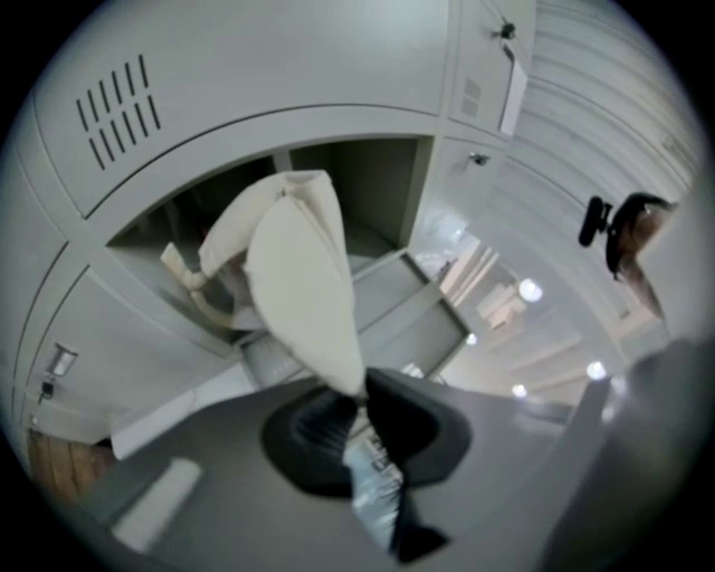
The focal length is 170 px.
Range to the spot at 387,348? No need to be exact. 0.30 metres
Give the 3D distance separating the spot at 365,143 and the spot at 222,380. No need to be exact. 0.60 metres
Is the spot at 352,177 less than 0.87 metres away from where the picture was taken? Yes
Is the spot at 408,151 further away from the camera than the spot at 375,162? No
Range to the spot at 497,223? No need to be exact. 1.14 metres
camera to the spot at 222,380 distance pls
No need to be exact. 0.25 metres
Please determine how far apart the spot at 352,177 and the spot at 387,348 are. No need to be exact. 0.46 metres
